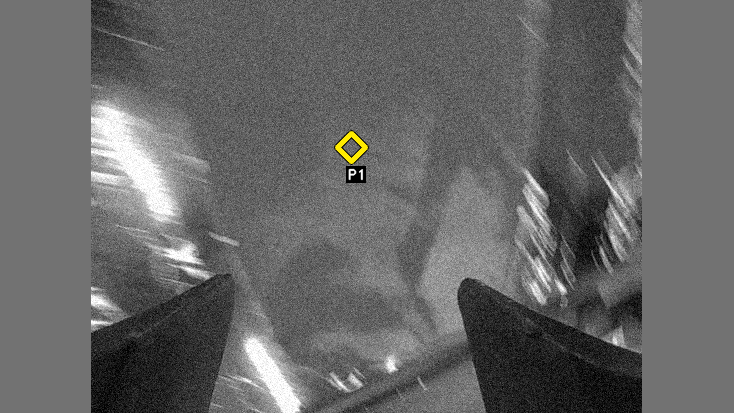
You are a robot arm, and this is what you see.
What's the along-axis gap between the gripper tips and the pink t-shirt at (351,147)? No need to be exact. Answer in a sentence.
The approach depth from the fingertips to the pink t-shirt at (351,147) is about 14 centimetres.
